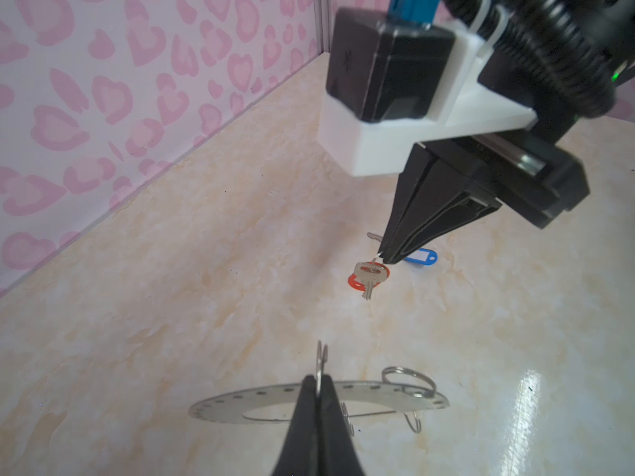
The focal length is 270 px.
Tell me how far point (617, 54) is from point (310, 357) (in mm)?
304

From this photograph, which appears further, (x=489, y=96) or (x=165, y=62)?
(x=165, y=62)

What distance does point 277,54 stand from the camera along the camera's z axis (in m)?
0.66

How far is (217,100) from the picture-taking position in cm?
57.4

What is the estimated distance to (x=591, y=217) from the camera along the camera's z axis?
372 millimetres

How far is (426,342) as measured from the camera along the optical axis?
30.0 centimetres

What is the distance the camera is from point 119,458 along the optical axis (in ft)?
0.86

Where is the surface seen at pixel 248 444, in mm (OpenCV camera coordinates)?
(-68, 189, 261)

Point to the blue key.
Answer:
(421, 258)

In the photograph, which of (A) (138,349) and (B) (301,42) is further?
(B) (301,42)

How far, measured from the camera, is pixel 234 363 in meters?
0.30

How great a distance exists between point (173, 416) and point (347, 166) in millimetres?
314

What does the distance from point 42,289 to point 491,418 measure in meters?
0.59

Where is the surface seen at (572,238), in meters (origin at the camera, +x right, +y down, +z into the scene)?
(0.339, 0.000, 0.357)

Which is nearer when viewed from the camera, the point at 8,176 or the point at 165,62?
the point at 8,176

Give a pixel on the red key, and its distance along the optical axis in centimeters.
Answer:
[368,277], 20.4 centimeters

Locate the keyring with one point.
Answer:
(378, 392)

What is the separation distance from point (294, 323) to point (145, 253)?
0.845ft

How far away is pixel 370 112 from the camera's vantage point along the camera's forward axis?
0.282 ft

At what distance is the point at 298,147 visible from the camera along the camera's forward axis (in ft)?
1.68
